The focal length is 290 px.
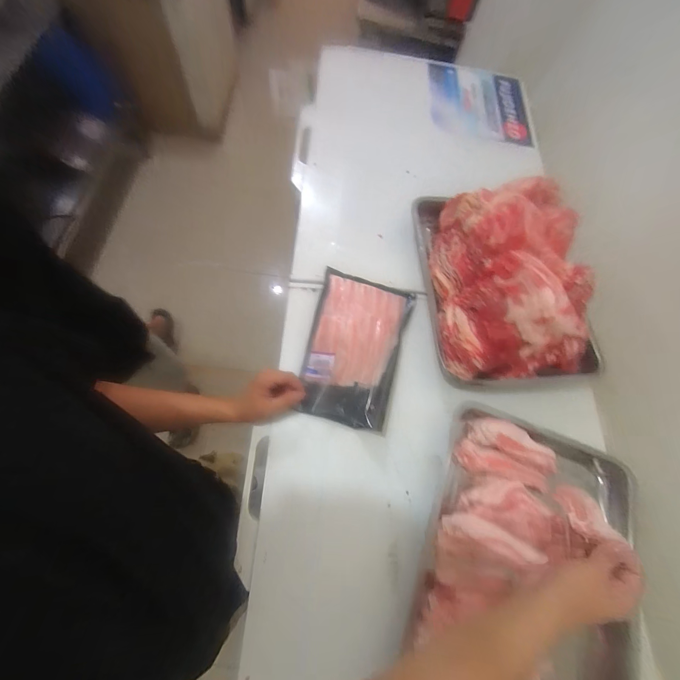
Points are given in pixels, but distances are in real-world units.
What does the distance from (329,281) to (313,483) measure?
392 mm

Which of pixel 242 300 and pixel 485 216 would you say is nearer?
pixel 485 216

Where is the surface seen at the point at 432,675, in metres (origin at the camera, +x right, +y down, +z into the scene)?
(0.094, 0.341, 0.298)

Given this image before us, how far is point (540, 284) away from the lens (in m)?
0.44

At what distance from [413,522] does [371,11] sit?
8.118 feet

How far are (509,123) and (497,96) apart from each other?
0.14 meters

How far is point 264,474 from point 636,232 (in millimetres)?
1084

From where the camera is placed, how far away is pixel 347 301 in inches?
23.21

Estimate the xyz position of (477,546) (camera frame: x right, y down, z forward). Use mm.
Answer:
(213, 320, 454)

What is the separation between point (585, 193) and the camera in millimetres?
810

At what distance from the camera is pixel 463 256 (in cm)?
58.1

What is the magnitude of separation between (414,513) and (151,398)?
47.3cm

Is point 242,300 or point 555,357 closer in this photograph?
point 555,357

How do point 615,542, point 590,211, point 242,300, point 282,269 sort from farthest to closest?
point 242,300
point 282,269
point 590,211
point 615,542

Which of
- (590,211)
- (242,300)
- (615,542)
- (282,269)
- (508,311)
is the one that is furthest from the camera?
(242,300)

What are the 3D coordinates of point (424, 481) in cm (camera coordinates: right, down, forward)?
(14.8, 24.6, 51.0)

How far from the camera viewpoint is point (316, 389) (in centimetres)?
52.7

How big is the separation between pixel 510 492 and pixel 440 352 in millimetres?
261

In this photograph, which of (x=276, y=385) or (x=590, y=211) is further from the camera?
(x=590, y=211)

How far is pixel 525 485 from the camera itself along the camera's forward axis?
511 mm

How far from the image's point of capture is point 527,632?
31.3 centimetres

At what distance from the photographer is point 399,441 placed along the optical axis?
1.749ft

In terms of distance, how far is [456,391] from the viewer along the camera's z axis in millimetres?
574
